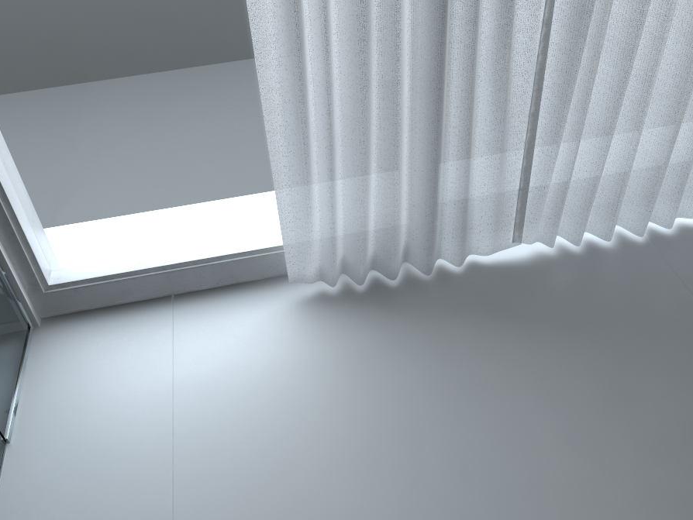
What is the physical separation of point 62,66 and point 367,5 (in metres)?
0.65

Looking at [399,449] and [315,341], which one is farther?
[315,341]

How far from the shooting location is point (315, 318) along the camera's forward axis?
1.75m

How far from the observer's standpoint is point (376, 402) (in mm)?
1571

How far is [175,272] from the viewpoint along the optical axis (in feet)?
5.80

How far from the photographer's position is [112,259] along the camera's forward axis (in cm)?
177

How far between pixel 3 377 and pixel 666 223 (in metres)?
1.72

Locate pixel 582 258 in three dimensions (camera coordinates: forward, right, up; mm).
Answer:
(1855, 631, 6)

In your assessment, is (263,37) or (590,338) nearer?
(263,37)

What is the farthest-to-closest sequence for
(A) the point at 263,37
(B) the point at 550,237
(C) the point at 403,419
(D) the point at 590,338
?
(B) the point at 550,237, (D) the point at 590,338, (C) the point at 403,419, (A) the point at 263,37

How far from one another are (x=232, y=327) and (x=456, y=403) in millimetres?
579

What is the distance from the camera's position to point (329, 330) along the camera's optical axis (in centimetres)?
172

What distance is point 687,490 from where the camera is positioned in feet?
4.59

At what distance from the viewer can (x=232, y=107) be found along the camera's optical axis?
5.03 feet

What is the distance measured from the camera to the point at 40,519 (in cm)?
142

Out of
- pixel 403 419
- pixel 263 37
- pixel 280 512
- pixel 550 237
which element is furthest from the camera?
pixel 550 237

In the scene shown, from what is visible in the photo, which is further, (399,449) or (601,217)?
(601,217)

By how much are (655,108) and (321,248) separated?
2.91ft

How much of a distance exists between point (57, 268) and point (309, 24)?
0.93 m

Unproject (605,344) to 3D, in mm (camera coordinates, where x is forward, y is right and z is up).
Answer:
(1653, 609, -196)

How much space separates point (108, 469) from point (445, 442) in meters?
0.71

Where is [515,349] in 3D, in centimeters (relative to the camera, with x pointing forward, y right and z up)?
(166, 40, -21)

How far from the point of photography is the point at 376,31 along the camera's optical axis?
4.46 ft
